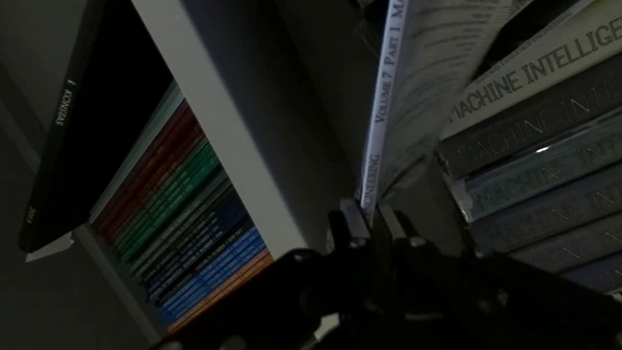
[INFO] farther from lens, point (29, 273) or point (578, 98): point (29, 273)
[INFO] more remote of point (347, 128) and point (290, 93): point (347, 128)
[INFO] real distance point (29, 273) to point (290, 93) (millimeters): 422
[INFO] depth offset point (341, 65) relative to point (478, 231) (millimeters): 118
[INFO] lens-to-point (283, 130) distance (millimeters): 279
[INFO] point-to-point distance point (578, 98)–point (283, 130) (millimeters): 235
